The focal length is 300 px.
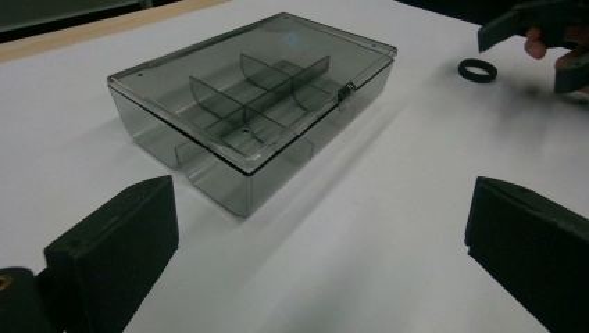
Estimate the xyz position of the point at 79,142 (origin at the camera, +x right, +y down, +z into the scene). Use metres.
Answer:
(-0.157, -0.018, 0.218)

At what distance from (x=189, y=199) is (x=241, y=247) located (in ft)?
0.160

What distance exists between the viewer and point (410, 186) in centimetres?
21.8

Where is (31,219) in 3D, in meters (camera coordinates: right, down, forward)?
(-0.152, 0.031, 0.172)

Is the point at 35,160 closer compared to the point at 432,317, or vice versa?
the point at 432,317

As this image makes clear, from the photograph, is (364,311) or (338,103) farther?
(338,103)

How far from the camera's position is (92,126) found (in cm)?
23.1

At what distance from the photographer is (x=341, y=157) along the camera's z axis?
0.764 feet

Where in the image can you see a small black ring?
(477, 68)

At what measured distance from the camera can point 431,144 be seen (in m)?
0.254

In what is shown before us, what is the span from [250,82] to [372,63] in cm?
11.6

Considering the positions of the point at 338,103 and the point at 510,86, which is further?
the point at 510,86

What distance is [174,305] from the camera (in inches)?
5.81

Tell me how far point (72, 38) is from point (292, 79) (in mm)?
302

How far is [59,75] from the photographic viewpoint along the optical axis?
275 millimetres

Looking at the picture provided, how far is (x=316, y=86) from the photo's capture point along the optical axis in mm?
294

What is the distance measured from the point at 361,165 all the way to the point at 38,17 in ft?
5.677

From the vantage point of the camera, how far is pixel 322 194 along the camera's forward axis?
20.6 cm
